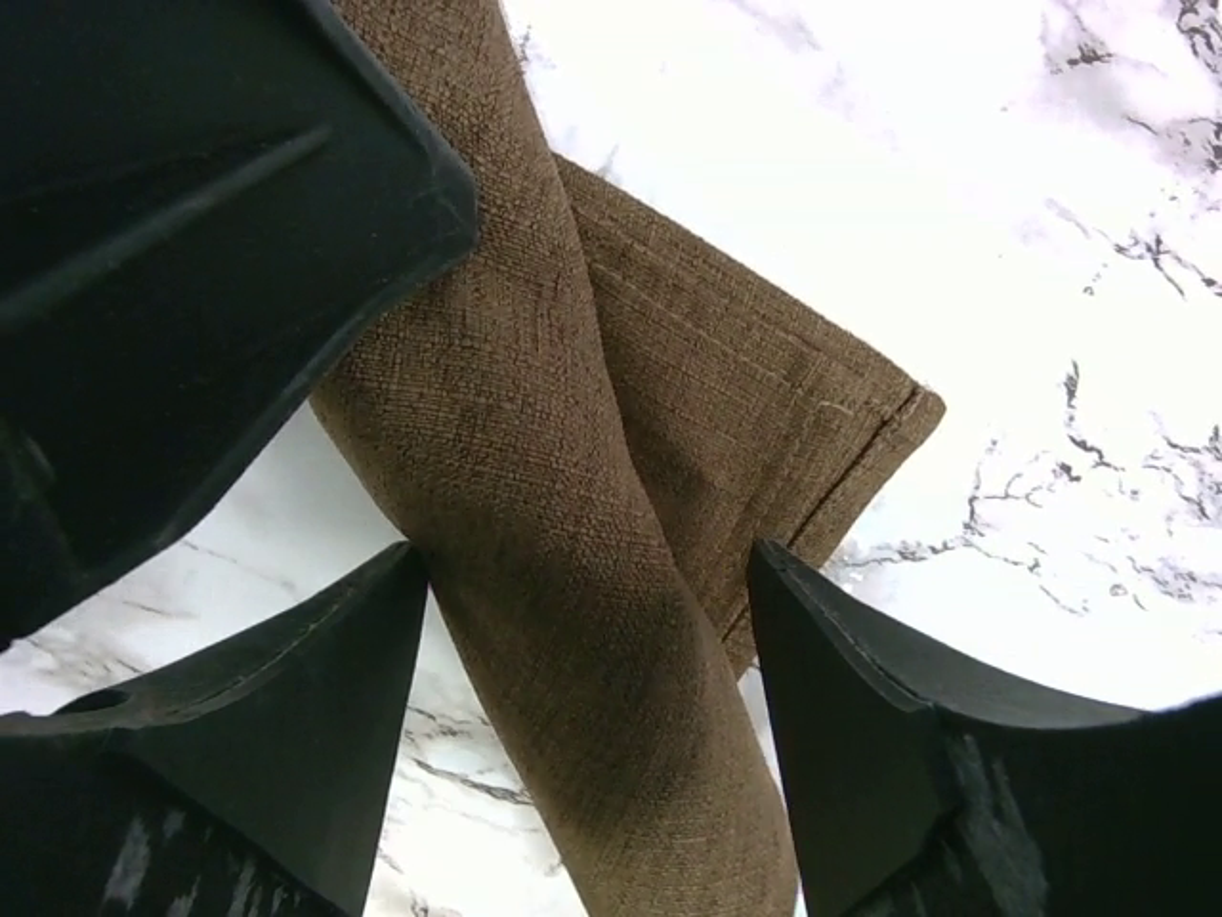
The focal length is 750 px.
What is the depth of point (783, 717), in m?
0.121
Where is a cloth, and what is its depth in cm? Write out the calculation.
Position in the image: (583, 419)
Endpoints: (412, 541), (818, 319)
Size in pixels = sqrt((818 - 412)^2 + (541 - 319)^2) = 463 px
Real size: about 9.0 cm
Depth = focal length * real size / size in pixels = 750 * 9.0 / 463 = 14.6 cm
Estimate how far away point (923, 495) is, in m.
0.169
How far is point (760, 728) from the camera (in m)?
0.189
